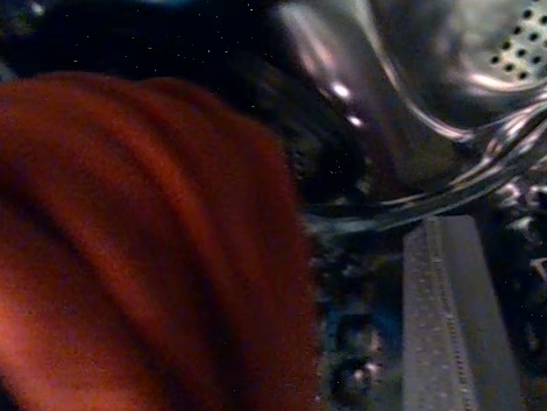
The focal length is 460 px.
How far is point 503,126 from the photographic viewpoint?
356 mm

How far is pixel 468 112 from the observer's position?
36.4 cm

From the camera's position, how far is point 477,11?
1.085 ft

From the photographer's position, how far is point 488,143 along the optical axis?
36.2 cm

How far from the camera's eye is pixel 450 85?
1.177 feet

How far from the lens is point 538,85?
1.119 ft

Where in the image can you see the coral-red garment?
(100,267)

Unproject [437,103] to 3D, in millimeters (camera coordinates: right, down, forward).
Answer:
(134, -84, 364)

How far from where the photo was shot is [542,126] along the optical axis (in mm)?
340

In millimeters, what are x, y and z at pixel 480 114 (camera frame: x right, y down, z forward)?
(169, -74, 362)

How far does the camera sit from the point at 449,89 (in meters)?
0.360
